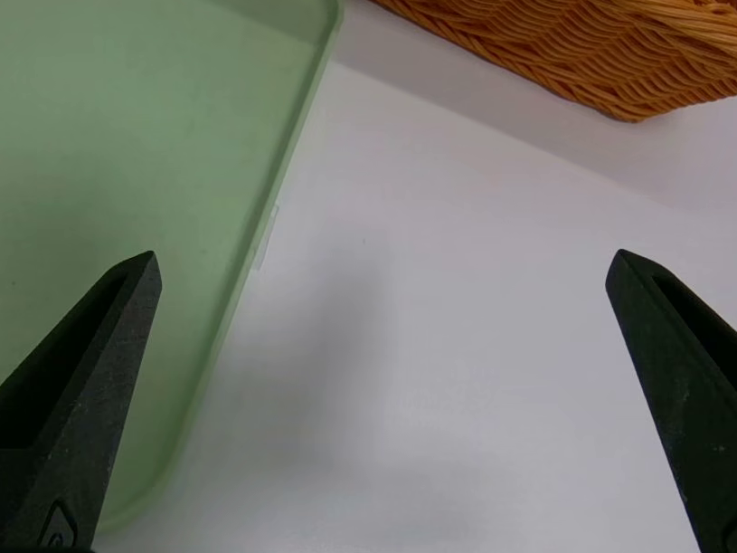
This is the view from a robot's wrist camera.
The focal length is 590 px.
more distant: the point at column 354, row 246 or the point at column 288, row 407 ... The point at column 354, row 246
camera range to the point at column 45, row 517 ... 0.068 m
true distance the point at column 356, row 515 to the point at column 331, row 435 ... 0.029 m
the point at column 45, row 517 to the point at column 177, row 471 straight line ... 0.133 m
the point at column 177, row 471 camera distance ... 0.193 m
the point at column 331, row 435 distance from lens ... 0.215 m
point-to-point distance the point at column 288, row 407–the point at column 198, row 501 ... 0.045 m
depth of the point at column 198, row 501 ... 0.191 m
